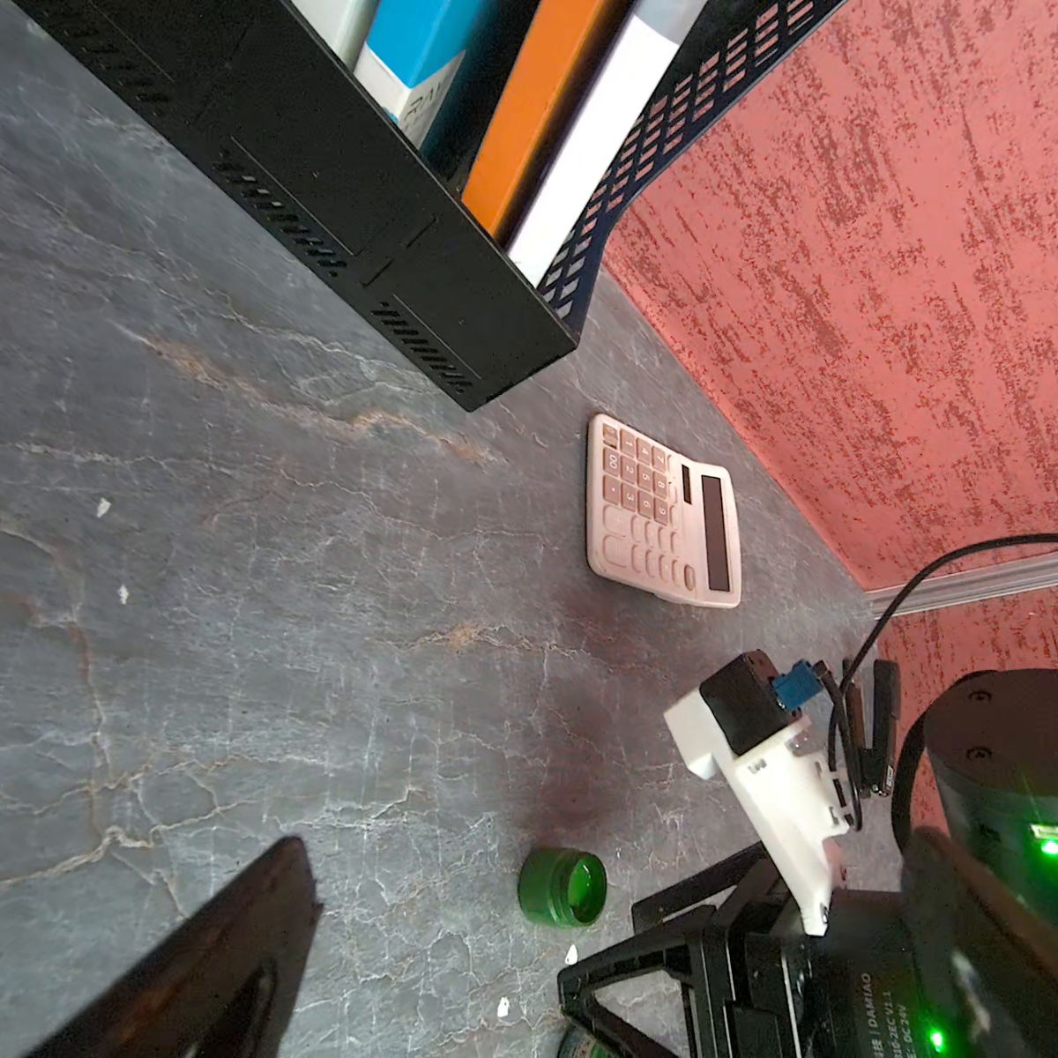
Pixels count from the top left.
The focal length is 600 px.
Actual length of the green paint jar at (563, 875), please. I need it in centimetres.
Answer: 4.4 cm
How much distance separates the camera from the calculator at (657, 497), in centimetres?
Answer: 45.5 cm
